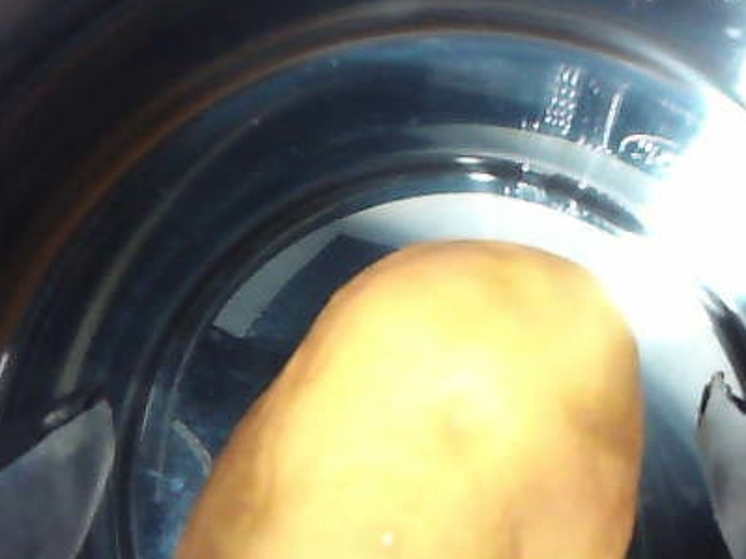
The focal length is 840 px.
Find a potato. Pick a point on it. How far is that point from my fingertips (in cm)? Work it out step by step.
Where the fingertips would meet: pixel (406, 406), depth ≈ 13.4 cm
Potato: pixel (436, 460), depth ≈ 10.7 cm
Ahead = object depth - fingertip depth = 10.7 - 13.4 = -2.7 cm
Right of the fingertips ≈ 0.4 cm
Down from the fingertips ≈ 0.2 cm
Distance = sqrt(ahead^2 + right^2 + down^2) = sqrt((-2.7)^2 + 0.4^2 + 0.2^2) = 2.7 cm
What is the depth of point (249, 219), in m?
0.178
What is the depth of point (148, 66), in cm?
13.7
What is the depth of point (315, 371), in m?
0.116
